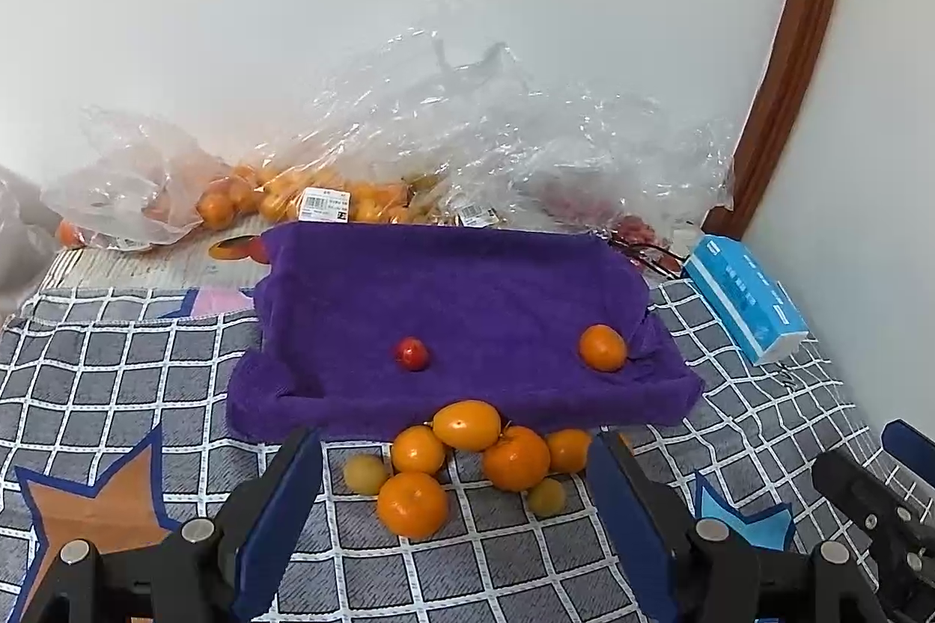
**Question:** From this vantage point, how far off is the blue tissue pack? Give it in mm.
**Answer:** I'd estimate 423 mm.

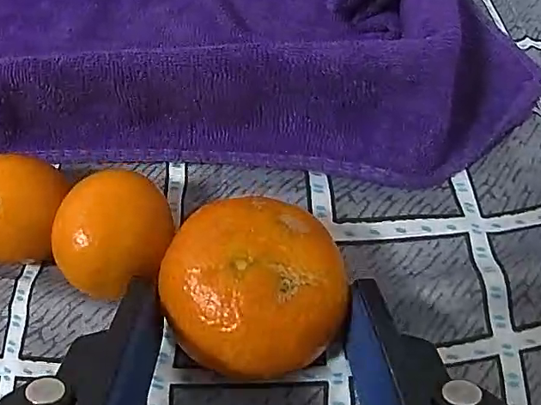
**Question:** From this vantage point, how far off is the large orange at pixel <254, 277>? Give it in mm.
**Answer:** I'd estimate 101 mm.

